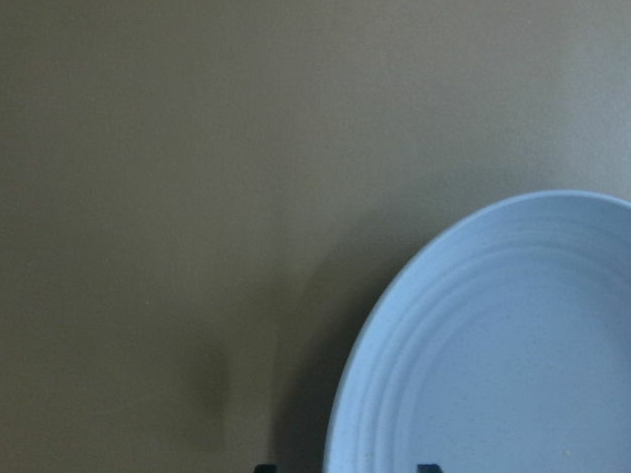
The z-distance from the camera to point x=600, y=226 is 8 inches.
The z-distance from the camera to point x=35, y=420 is 6 inches.
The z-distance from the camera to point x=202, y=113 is 7 inches.
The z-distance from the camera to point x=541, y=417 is 8 inches.
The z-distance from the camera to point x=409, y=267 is 7 inches.
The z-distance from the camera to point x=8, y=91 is 7 inches.
